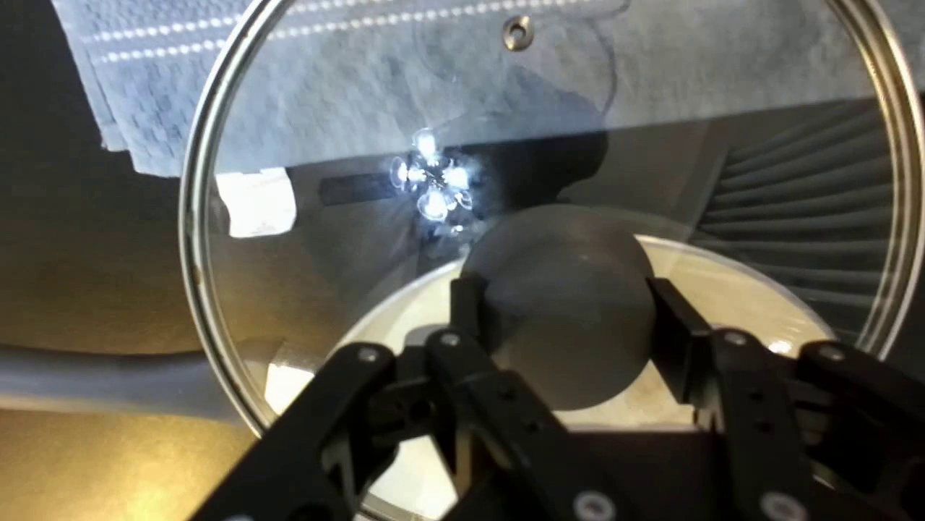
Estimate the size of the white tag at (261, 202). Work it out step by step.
True size: about 3.5 cm
Edge pixels: (226, 206), (294, 199)
Size in the image = sqrt((294 - 226)^2 + (206 - 199)^2) = 68 px
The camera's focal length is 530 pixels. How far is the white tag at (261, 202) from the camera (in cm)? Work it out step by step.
Depth = focal length * true size / size in the image = 530 * 3.5 / 68 = 27.3 cm
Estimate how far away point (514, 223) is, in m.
0.165
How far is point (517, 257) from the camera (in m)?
0.155
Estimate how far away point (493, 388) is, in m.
0.098
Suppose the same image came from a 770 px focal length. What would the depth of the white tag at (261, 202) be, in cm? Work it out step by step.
Depth = focal length * true size / size in the image = 770 * 3.5 / 68 = 39.6 cm
